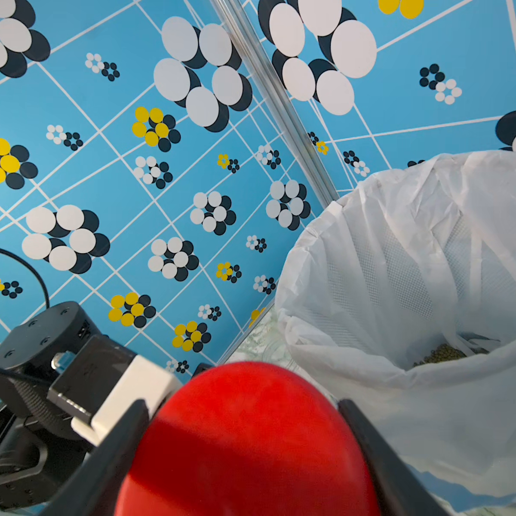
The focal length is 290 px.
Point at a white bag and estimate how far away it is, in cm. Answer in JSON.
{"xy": [468, 246], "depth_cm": 31.4}
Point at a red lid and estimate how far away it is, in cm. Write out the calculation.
Position in the image: (248, 446)
Endpoints: (142, 439), (354, 439)
Size in pixels = 354 - 142 = 212 px
Real size ≈ 5.7 cm
Distance from the camera = focal length * real size / size in pixels = 290 * 5.7 / 212 = 7.8 cm
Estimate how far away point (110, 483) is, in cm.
6.7
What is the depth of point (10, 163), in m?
0.50
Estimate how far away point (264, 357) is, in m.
0.61
